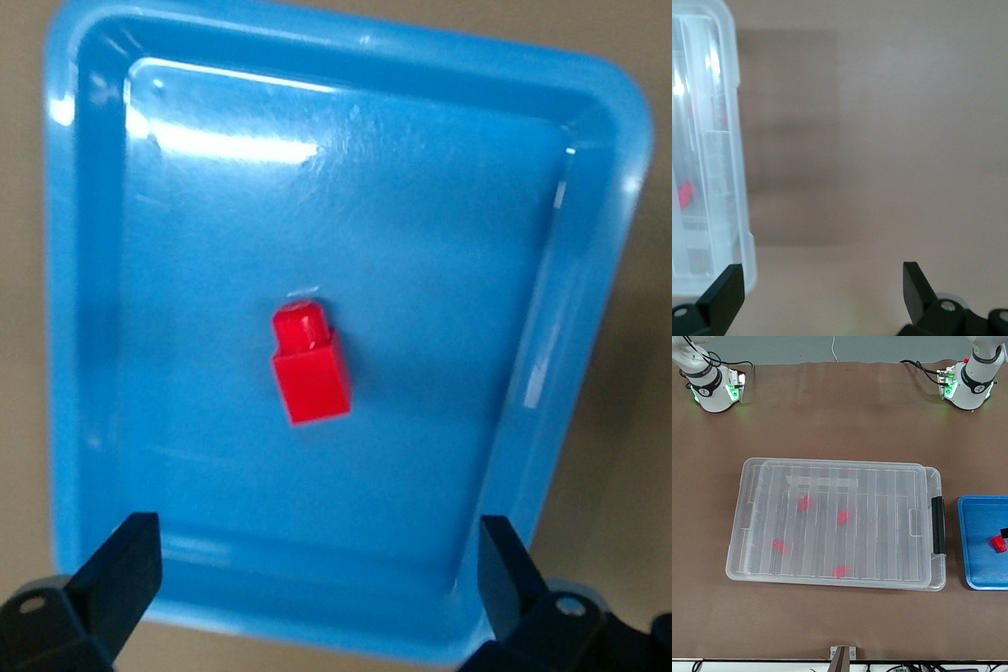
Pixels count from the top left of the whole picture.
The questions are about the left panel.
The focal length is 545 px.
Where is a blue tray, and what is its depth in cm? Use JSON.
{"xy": [69, 351], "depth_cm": 26.6}
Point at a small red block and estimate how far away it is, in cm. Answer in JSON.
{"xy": [311, 368], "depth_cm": 26.1}
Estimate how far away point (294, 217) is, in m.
0.272
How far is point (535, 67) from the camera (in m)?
0.220
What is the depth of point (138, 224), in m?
0.274
